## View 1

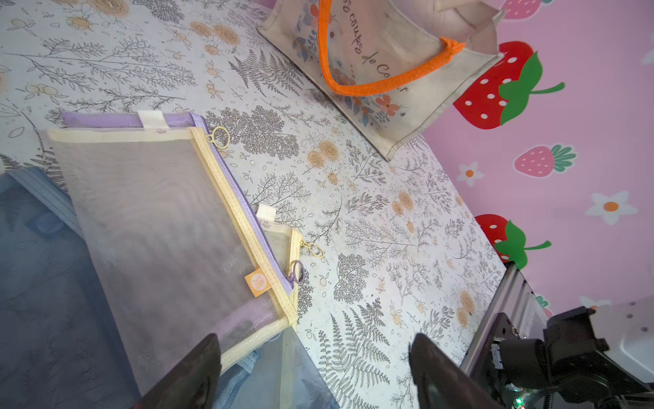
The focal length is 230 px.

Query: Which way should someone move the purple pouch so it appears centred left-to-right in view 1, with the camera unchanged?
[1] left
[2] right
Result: 2
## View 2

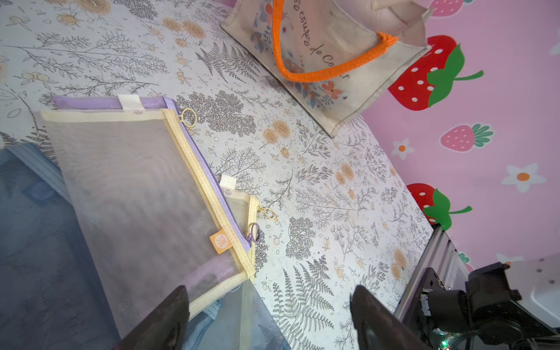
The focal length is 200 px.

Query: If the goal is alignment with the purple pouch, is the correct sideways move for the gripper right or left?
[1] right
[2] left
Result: 2
